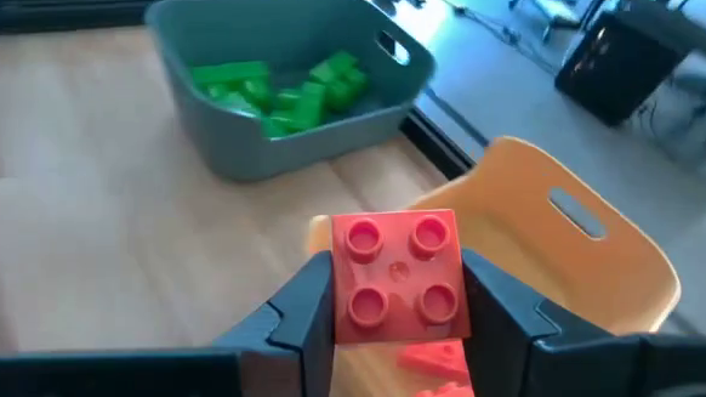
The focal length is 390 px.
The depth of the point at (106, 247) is 9.7 in.
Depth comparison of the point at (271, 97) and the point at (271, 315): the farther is the point at (271, 97).
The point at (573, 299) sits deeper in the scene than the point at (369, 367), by 2.1 in.
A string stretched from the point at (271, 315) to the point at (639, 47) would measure 109.6 in.
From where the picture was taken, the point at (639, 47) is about 85.3 in away.
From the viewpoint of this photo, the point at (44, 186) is 10.3 in away.
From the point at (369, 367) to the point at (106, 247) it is 7.1 in.
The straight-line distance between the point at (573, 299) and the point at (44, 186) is 15.0 in.
